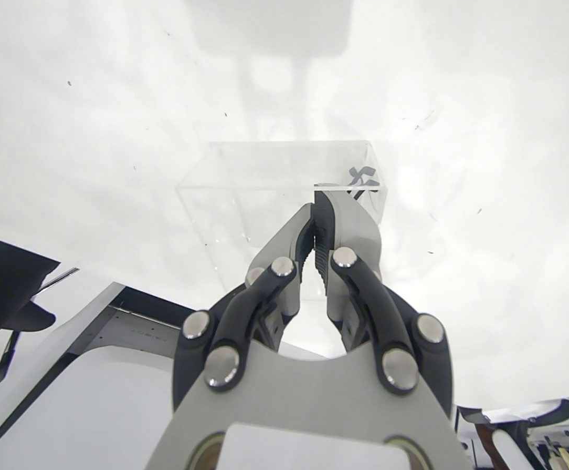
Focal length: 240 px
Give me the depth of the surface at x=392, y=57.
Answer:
About 87 mm
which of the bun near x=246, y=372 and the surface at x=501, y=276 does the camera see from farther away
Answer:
I can't spot any bun.
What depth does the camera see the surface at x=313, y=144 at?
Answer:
About 122 mm
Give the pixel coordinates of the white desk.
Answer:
x=483, y=98
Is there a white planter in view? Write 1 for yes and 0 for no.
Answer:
0
